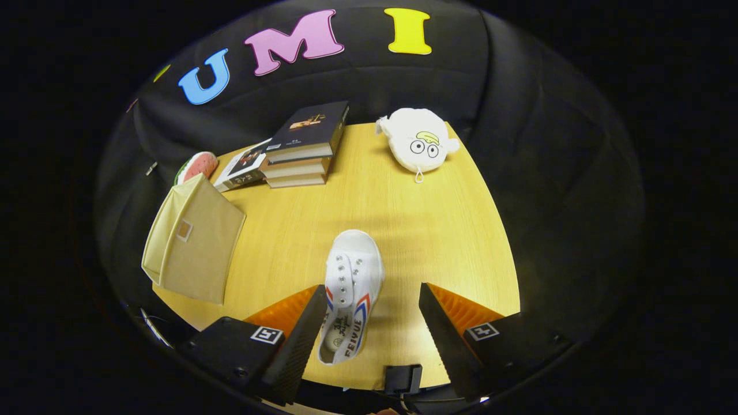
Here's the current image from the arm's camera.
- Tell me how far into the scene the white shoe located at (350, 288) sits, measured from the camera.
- 9.4in
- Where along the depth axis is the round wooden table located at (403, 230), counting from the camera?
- 13.3in
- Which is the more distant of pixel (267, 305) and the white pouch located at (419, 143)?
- the white pouch located at (419, 143)
